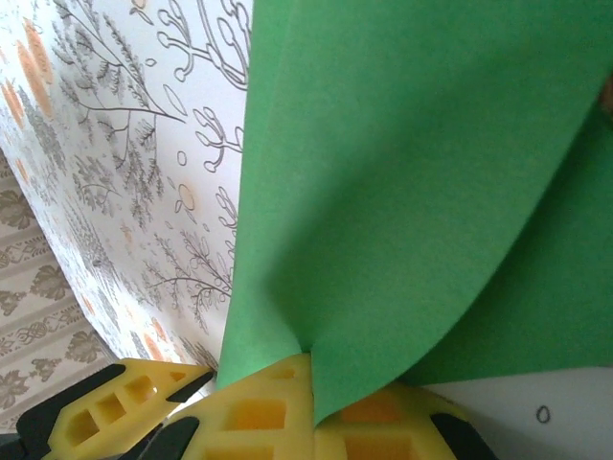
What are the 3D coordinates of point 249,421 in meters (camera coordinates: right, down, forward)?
(-0.012, 0.037, 0.071)

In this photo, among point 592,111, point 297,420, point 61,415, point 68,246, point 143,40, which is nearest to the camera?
point 592,111

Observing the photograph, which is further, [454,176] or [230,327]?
[230,327]

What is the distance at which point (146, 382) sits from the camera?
16.3 cm

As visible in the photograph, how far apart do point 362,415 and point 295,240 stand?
1.36 inches

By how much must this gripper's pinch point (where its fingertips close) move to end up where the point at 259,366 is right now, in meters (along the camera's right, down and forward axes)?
(-0.016, 0.004, 0.014)

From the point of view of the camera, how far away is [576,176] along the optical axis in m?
0.042

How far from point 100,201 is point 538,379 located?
8.76 inches

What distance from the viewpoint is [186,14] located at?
0.079m

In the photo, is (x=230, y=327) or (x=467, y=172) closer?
(x=467, y=172)

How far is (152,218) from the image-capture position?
0.151 metres

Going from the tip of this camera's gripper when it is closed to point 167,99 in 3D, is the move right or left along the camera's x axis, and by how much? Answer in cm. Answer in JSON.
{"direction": "left", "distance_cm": 4.0}

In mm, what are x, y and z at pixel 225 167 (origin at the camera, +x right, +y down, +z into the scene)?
(-21, -15, 92)

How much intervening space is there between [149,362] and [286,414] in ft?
0.399

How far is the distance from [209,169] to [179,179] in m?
0.022

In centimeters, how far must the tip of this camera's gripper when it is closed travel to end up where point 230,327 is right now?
3.2

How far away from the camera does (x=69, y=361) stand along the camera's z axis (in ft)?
2.304

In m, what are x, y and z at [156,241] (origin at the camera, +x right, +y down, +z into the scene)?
(-0.066, 0.005, 0.161)

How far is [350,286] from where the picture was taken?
0.230 feet

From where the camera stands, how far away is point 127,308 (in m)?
0.287

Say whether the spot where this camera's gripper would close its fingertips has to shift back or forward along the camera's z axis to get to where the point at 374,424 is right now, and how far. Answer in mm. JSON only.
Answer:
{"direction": "back", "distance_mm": 34}

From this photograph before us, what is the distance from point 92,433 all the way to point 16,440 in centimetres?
2.5

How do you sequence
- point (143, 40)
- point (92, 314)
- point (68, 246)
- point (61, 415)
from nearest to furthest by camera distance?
point (143, 40), point (61, 415), point (68, 246), point (92, 314)

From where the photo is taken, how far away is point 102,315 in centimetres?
46.1

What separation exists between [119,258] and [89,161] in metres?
0.069

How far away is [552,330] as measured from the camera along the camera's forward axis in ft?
0.159

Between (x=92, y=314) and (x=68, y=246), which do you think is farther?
(x=92, y=314)
